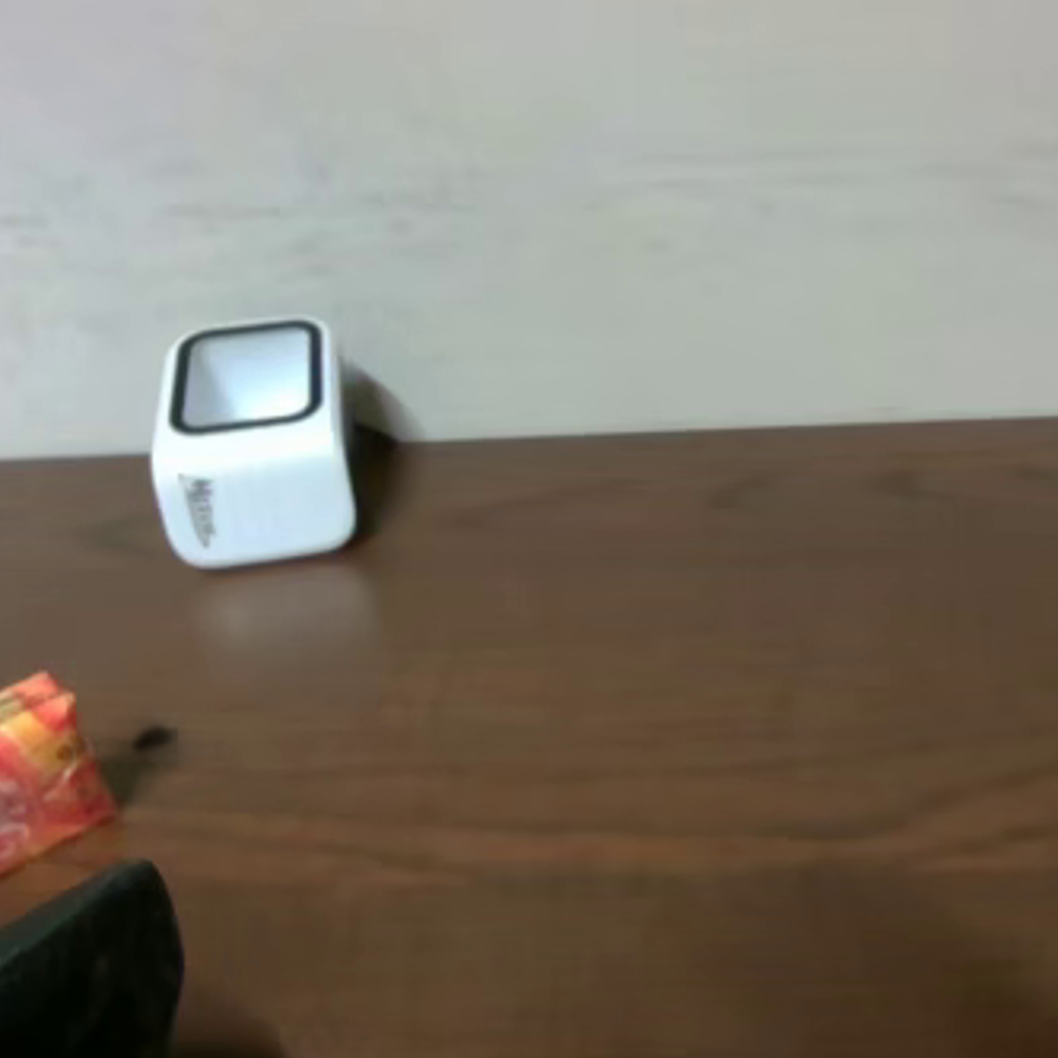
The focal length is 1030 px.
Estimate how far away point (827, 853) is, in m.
0.32
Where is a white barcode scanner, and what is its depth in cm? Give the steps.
Location: (252, 411)
Edge pixels: (153, 456), (348, 430)
Size in the image = √((348 - 153)² + (456 - 430)²) = 197 px
Real size ≈ 8.7 cm
Depth = focal length × real size / size in the image = 1030 × 8.7 / 197 = 45.5 cm
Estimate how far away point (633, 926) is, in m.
0.30
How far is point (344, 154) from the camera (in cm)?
53.1
